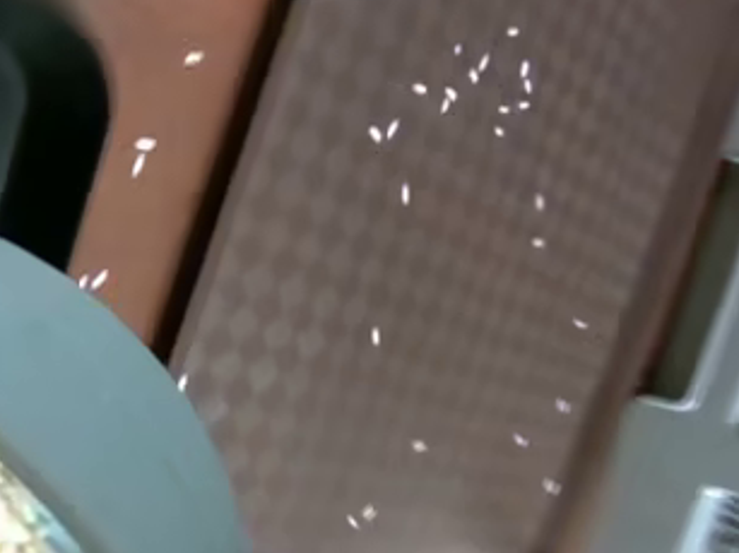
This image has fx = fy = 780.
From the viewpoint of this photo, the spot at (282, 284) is 30.3 centimetres away.
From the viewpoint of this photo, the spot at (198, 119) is 26.5 centimetres away.
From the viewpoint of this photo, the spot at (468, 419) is 40.0 centimetres away.
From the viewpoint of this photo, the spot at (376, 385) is 35.1 centimetres away.
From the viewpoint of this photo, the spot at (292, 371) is 31.6 centimetres away.
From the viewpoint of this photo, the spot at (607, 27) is 40.4 centimetres away.
